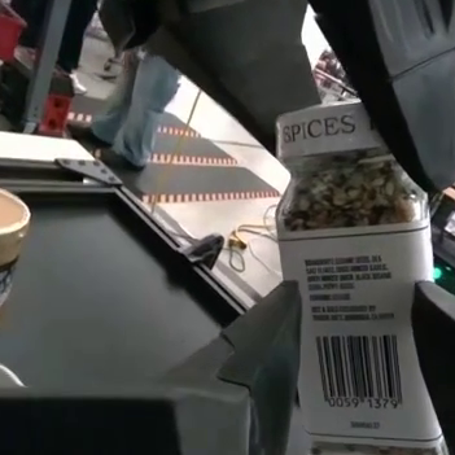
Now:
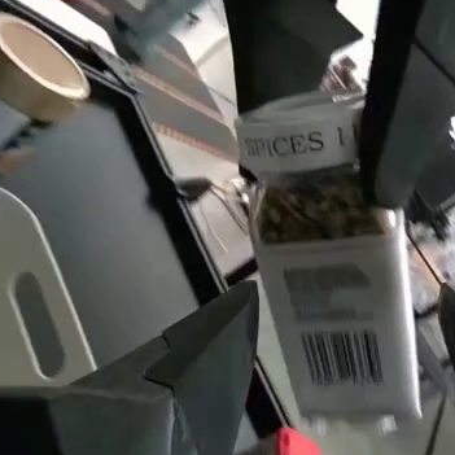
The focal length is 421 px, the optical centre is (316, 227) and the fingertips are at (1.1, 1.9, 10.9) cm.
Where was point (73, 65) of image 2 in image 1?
[11, 199]
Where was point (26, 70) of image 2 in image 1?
out of view
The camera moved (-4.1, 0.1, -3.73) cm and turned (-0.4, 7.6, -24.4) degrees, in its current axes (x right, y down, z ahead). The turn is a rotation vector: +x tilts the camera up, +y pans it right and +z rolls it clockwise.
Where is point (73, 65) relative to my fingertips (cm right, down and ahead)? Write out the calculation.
Same point in image 1: (11, 199)
Lens distortion: small
Corrected for the turn = (11, 199) rotated by (0.4, -7.6, 24.4) degrees = (-37, 43)
Disparity in x = -37 - 73 = -110 px
Pixels from centre = -37 - 316 = -353 px
Depth = (focal length * move right - pixels from centre * move ahead) / disparity = (421 * (-4.1) - (-353) * (-3.73)) / (-110) = (-1726.1 - 1316.69) / (-110) = -3042.79 / (-110) = 27.7 cm
Right of the camera: about -16.2 cm
Down from the camera: about -10.8 cm
From the fingertips = (right, down, depth) - fingertips = (-16.2, -10.8, 27.7) - (1.1, 1.9, 10.9) = (-17.3, -12.7, 16.8) cm
Between the fingers? no
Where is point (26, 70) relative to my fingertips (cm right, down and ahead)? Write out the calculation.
Same point in image 1: out of view, so can't triangulate
Estimated depth: about 23.0 cm
Right of the camera: about -16.1 cm
Down from the camera: about -8.7 cm
From the fingertips = (right, down, depth) - fingertips = (-16.1, -8.7, 23.0) - (1.1, 1.9, 10.9) = (-17.2, -10.6, 12.1) cm
Between the fingers? no
